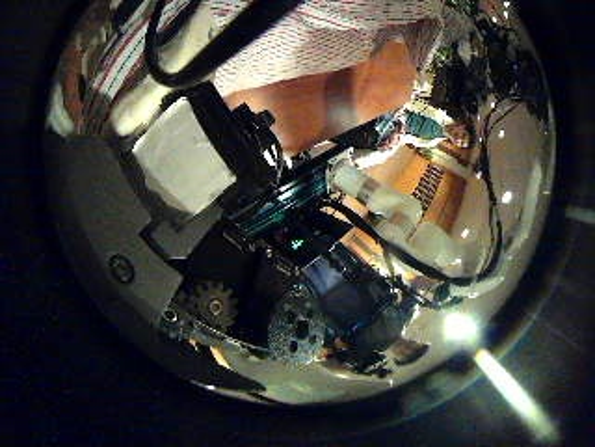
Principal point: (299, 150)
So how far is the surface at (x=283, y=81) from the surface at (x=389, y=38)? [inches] 16.2
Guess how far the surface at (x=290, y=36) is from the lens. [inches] 6.9
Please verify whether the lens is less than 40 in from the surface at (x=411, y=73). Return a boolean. True
